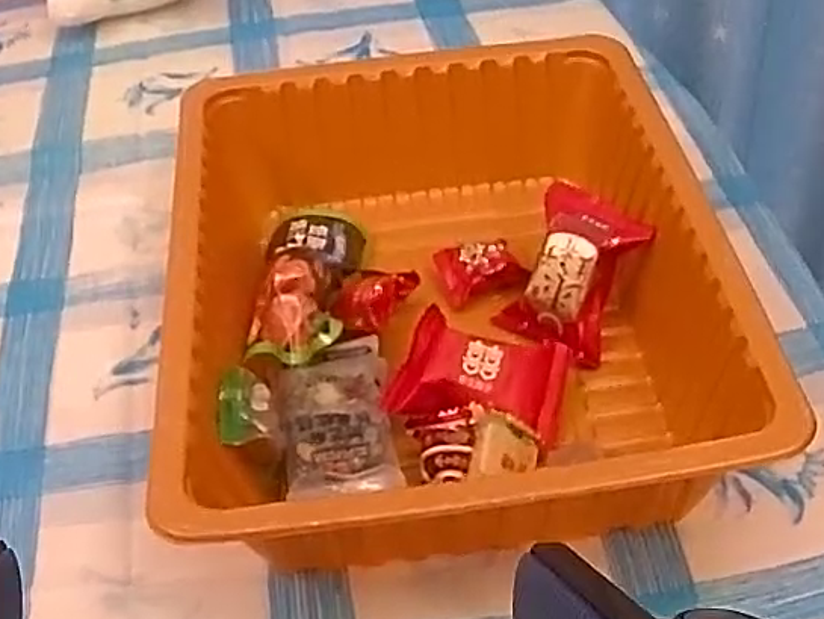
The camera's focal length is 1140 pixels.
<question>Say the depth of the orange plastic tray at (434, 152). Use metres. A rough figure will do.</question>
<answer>The camera is 0.55 metres from the orange plastic tray at (434, 152).</answer>
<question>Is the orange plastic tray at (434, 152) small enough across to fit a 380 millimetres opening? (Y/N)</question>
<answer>Y</answer>
